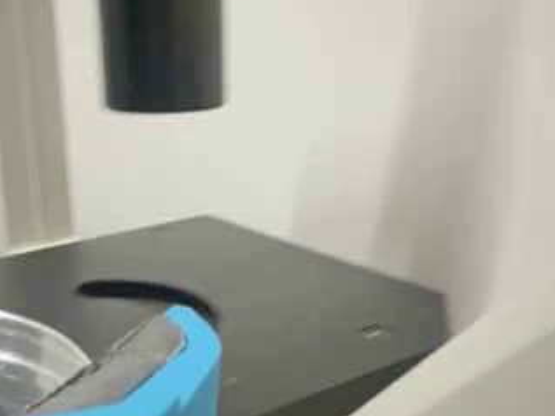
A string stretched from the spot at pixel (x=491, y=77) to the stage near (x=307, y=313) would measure 7.7 in.
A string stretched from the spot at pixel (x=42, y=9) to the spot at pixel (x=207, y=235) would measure 5.4 in.
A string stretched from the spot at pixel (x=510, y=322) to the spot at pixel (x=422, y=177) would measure 11.7 in.
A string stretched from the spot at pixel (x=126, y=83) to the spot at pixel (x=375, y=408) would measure 5.2 in.
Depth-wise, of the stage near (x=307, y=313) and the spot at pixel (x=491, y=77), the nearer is the stage near (x=307, y=313).
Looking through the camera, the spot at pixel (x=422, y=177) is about 18.0 in away.
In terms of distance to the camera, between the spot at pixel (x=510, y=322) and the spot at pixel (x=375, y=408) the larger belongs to the spot at pixel (x=375, y=408).
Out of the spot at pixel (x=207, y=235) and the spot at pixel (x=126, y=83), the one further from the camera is the spot at pixel (x=207, y=235).
